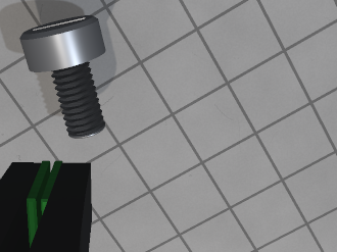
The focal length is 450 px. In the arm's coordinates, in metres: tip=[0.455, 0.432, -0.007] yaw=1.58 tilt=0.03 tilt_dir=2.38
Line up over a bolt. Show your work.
Bolt: at (73, 80)
Going straight down, the gripper lands at: (77, 105)
Gap right in the image ~ -0.002 m
Gap up in the image ~ 0.010 m
Image right, in the arm's axes = (cos(yaw), sin(yaw)) = (cos(1.58), sin(1.58)) = (-0.009, 1.000)
Image up, in the arm's axes = (-sin(yaw), cos(yaw)) = (-1.000, -0.009)
Move = gap right * image right + gap up * image up = -0.002 * (-0.009, 1.000) + 0.010 * (-1.000, -0.009) = (-0.010, -0.002) m
New position = tip + move = (0.455, 0.432) + (-0.010, -0.002) = (0.445, 0.430) m
Length of the move = sqrt((-0.010)**2 + (-0.002)**2) = 0.010 m
Lined up already (within 0.02 m)? 0.010 < 0.02, so yes
